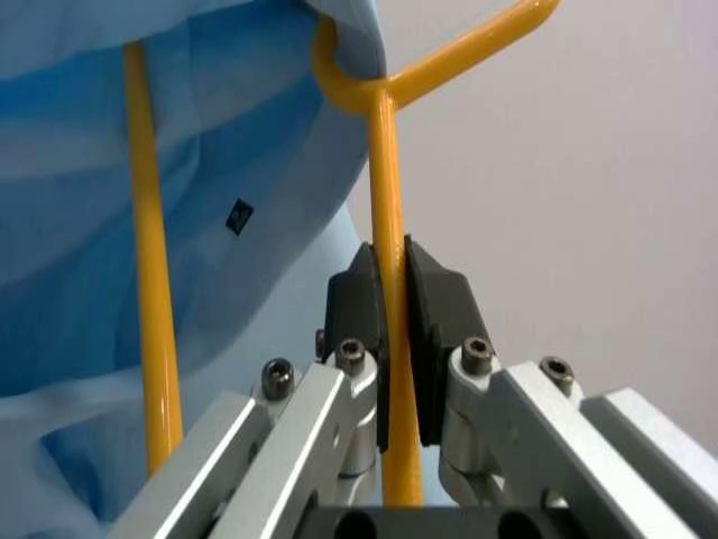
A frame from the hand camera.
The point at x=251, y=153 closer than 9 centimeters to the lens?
no

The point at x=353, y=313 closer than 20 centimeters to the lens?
yes

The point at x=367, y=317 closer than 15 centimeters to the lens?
yes

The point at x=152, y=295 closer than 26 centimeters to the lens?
yes

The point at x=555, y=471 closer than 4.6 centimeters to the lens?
no

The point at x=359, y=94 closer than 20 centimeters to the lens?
yes

